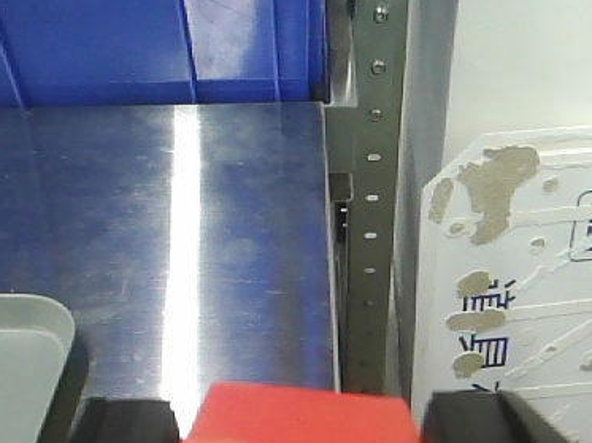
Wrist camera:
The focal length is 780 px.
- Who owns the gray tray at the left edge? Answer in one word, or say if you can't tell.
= Unknown
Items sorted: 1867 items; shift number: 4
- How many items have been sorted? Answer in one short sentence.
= 1867 items have been sorted.
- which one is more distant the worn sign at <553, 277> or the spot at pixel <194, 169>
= worn sign at <553, 277>
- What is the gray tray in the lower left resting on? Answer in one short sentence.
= It is resting on the shiny metal surface.
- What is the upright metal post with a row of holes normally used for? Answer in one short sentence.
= It is normally used to hold up shelves or other parts of a frame.
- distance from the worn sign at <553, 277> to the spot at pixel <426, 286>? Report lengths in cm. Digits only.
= 15.7
